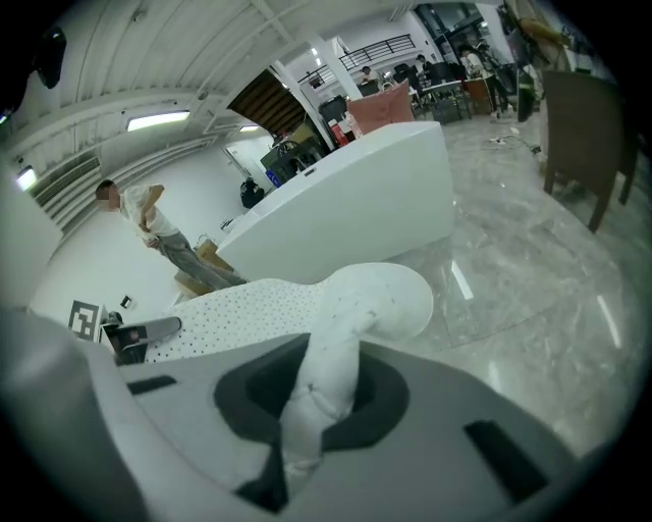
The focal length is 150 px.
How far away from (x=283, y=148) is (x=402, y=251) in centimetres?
335.9

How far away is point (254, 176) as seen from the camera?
164.94 inches

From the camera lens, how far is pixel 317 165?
3.452ft

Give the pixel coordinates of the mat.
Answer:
(236, 318)

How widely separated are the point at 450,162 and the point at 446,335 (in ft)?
5.236

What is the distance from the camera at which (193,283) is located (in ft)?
6.253

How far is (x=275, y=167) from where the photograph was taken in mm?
2642

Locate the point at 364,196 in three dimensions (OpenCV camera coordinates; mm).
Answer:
(180, -275, 619)

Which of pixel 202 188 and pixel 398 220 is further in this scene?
pixel 202 188

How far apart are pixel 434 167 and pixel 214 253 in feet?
8.455

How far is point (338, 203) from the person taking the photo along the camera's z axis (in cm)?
65.0

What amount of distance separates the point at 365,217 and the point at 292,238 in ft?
1.245

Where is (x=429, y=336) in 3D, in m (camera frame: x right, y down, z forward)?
(0.417, 0.297, 0.493)

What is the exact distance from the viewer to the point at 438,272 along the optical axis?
2.070 feet

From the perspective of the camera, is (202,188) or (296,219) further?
(202,188)

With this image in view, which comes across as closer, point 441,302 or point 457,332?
point 457,332

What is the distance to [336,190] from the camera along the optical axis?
1.995 ft

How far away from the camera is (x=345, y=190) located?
606mm
